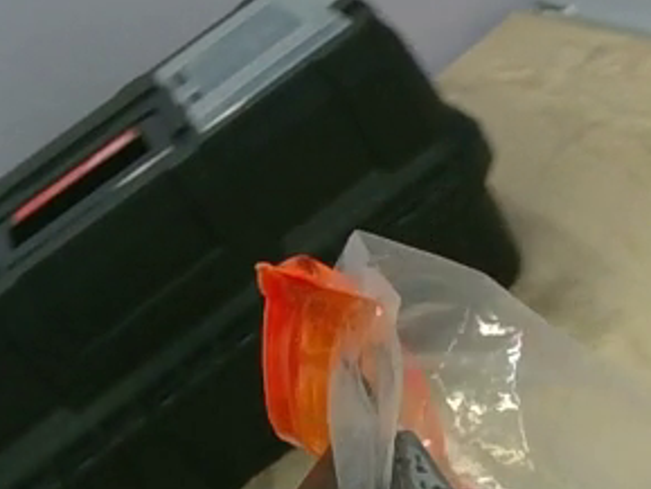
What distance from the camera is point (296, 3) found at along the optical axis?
0.61 metres

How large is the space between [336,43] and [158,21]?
327 mm

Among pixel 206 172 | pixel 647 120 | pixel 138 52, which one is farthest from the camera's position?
pixel 138 52

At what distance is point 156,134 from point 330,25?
119mm

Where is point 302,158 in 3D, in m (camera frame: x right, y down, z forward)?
(-0.012, -0.048, 0.550)

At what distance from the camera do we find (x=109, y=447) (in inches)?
21.78

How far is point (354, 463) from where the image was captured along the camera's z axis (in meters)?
0.12

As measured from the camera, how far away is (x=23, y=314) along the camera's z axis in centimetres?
53.3

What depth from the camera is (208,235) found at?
549mm

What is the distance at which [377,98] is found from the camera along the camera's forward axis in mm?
549

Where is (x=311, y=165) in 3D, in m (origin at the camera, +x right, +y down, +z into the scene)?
(-0.007, -0.045, 0.552)

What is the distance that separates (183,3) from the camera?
2.709 ft

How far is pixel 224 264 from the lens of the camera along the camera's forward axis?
1.816 feet

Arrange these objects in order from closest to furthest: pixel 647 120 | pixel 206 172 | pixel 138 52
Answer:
1. pixel 206 172
2. pixel 647 120
3. pixel 138 52

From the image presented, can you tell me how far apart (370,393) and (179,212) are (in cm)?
40.7

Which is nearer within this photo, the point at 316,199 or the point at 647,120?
the point at 316,199

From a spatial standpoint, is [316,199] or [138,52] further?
[138,52]

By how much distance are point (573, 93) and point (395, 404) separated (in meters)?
0.67

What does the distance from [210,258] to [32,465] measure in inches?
5.81

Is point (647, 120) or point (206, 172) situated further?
point (647, 120)

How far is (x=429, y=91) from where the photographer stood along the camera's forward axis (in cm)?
56.3

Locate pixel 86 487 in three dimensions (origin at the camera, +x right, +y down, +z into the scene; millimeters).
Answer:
(-132, 135, 563)
